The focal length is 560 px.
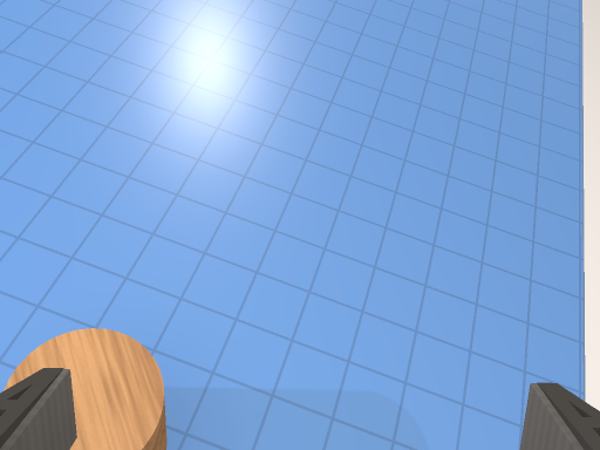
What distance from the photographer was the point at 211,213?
0.246 m

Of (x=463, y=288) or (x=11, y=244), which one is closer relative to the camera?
(x=11, y=244)

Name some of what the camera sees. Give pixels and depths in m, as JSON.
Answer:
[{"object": "cylinder", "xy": [107, 388], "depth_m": 0.150}]

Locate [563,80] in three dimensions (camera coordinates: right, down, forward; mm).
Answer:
(165, -91, 353)

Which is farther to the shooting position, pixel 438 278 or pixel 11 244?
pixel 438 278

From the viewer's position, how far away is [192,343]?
21.0 cm

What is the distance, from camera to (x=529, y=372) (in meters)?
0.227

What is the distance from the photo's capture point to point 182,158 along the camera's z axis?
0.858 ft

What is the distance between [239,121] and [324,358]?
0.129 metres

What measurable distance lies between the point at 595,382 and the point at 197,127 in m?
1.011

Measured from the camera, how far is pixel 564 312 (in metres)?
0.248

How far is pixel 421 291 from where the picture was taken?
241mm

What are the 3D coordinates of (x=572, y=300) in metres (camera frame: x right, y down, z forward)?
(0.122, 0.034, 0.253)

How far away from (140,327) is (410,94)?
0.198 metres

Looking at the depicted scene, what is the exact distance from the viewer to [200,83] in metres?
0.293

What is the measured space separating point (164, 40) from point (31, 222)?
13.3 cm

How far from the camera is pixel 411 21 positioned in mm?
362

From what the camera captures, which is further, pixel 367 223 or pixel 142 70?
pixel 142 70
